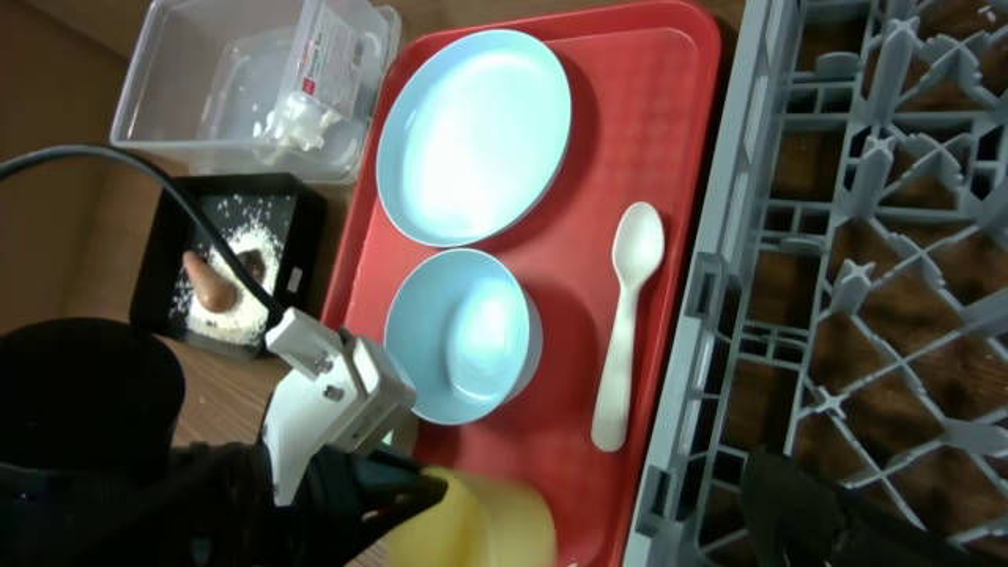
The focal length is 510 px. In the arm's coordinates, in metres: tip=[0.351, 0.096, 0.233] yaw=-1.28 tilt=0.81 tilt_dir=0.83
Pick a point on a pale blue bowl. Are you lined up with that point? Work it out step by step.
Pale blue bowl: at (465, 339)
Where the gripper would land if lowered straight down: (659, 434)
Error right in the image: about -0.161 m
Error up in the image: about 0.061 m
Image right, in the arm's axes = (cos(yaw), sin(yaw)) = (cos(-1.28), sin(-1.28)) = (0.287, -0.958)
Image up, in the arm's axes = (-sin(yaw), cos(yaw)) = (0.958, 0.287)
Move = error right * image right + error up * image up = -0.161 * (0.287, -0.958) + 0.061 * (0.958, 0.287) = (0.012, 0.172) m
Goal = tip + move = (0.351, 0.096) + (0.012, 0.172) = (0.363, 0.268) m
Length of the move = sqrt(0.012^2 + 0.172^2) = 0.172 m
Lined up (within 0.02 m)? 0.172 >= 0.02, so no
